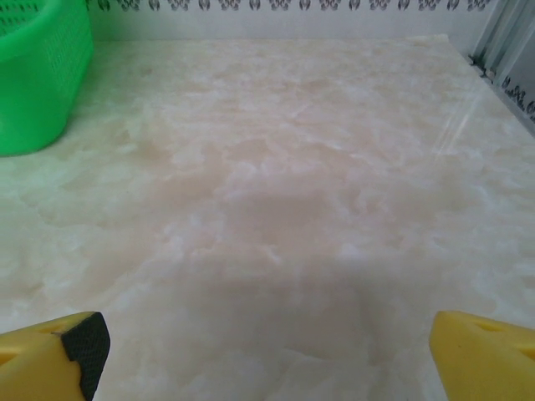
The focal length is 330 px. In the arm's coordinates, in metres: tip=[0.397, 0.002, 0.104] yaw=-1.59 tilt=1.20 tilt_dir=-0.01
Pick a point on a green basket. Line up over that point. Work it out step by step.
Green basket: pixel (45, 33)
Where the gripper would land: (271, 399)
Error right in the image ≈ -0.145 m
Error up in the image ≈ 0.189 m
Image right, in the arm's axes = (cos(yaw), sin(yaw)) = (cos(-1.59), sin(-1.59)) = (-0.019, -1.000)
Image up, in the arm's axes = (-sin(yaw), cos(yaw)) = (1.000, -0.019)
Move = error right × image right + error up × image up = -0.145 × (-0.019, -1.000) + 0.189 × (1.000, -0.019) = (0.192, 0.141) m
Target = tip + move = (0.397, 0.002) + (0.192, 0.141) = (0.589, 0.143) m
Distance to move = √(0.192² + 0.141²) = 0.238 m
Lined up already (within 0.02 m)? 0.238 ≥ 0.02, so no
